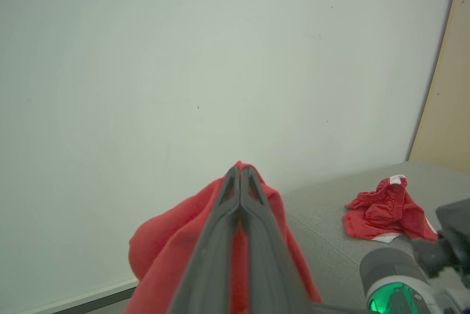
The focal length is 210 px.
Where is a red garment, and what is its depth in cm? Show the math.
Location: (385, 215)
Edges: (359, 237), (417, 205)
Size in the image = √((417 - 359)² + (237 - 205)²) = 66 px
Real size ≈ 13.8 cm
Distance from the camera = focal length × real size / size in the image = 210 × 13.8 / 66 = 43.9 cm
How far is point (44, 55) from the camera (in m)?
0.40
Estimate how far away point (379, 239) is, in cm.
47.1
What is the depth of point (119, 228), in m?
0.58
